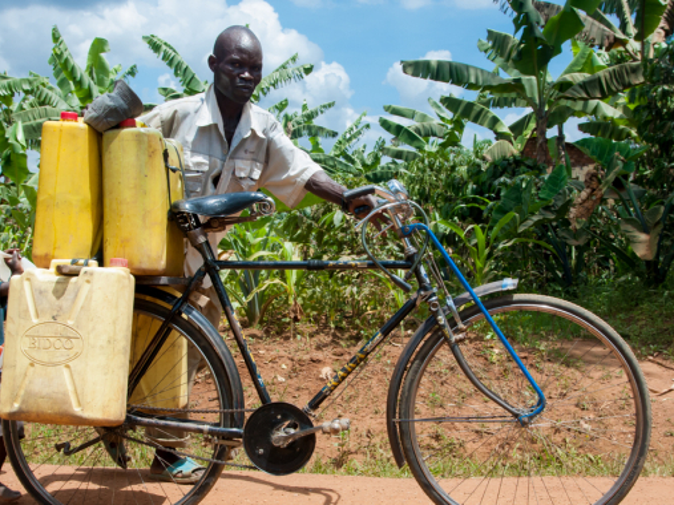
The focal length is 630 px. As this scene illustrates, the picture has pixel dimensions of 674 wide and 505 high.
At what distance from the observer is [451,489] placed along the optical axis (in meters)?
2.80

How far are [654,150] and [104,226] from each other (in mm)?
6860

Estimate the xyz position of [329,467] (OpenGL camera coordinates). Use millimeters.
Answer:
(-48, -1264, -3703)

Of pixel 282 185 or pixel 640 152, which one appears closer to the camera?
pixel 282 185

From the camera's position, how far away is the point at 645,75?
6980 millimetres

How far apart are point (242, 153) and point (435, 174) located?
5.33 metres

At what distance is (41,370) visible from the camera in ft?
6.99

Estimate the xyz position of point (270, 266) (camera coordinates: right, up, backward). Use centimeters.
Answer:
(-26, -6, -248)

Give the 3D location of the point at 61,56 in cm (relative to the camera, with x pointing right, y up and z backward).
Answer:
(-426, 303, -963)

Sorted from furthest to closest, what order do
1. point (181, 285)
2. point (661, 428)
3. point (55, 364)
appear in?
1. point (661, 428)
2. point (181, 285)
3. point (55, 364)

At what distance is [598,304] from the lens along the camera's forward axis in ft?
20.3

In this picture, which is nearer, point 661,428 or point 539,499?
point 539,499

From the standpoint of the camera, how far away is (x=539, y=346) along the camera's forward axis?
5.00 meters

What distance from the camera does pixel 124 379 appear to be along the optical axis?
2.19 metres

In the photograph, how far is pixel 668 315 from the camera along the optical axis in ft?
19.0

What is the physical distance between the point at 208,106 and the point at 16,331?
1260 mm

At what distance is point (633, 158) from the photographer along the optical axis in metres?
6.93

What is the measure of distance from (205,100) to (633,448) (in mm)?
2262

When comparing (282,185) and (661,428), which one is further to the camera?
(661,428)

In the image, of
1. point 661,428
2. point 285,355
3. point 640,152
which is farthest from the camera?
point 640,152

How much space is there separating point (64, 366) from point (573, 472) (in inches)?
106

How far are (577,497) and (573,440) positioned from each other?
4.37 feet

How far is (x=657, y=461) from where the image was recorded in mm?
3800
